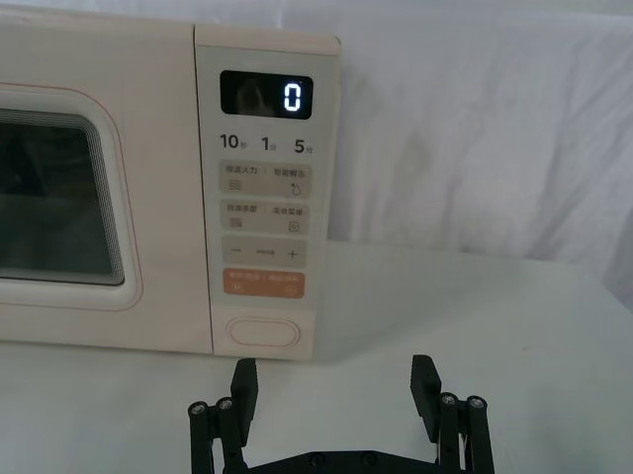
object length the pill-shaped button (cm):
6.4
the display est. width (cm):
2.6
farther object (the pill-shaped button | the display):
pill-shaped button
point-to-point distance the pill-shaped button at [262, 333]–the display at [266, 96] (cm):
19.9
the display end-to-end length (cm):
5.7
